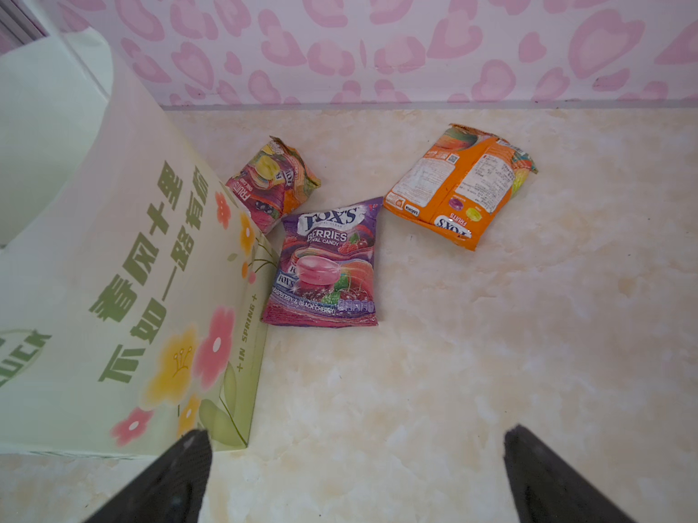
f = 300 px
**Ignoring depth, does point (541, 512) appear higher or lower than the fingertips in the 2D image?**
lower

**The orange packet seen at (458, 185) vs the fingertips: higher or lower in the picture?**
higher

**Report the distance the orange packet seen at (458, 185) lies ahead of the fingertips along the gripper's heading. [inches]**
around 12 inches

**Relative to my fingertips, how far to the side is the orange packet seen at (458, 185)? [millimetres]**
120 millimetres right

